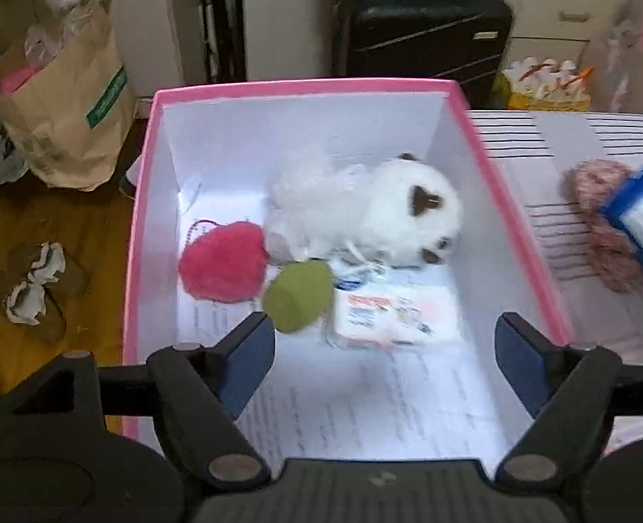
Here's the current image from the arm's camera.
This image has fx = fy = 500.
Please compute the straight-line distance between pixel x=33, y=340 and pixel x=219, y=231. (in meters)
roughly 0.910 meters

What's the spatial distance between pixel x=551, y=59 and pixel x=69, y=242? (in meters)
roughly 1.369 meters

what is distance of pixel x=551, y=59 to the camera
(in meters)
roughly 1.224 meters

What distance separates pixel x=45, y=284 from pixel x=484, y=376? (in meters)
roughly 1.031 meters

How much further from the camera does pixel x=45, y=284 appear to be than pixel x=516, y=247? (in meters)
roughly 0.774 meters

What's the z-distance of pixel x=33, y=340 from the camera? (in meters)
roughly 0.998 meters

